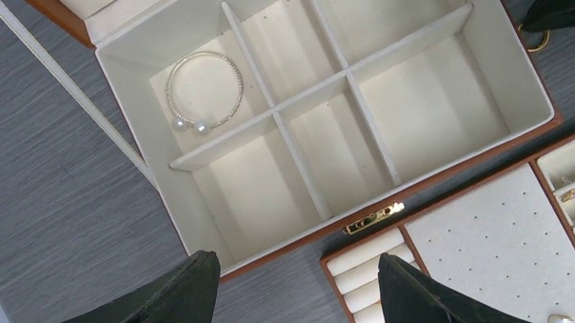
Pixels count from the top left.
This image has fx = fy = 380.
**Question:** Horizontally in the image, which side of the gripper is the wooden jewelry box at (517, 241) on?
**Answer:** right

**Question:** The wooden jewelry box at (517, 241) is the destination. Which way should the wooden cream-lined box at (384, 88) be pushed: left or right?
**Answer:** right

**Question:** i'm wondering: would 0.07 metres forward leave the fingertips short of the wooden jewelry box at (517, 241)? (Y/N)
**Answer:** N

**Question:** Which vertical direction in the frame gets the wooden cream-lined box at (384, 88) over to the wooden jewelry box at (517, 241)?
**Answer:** down

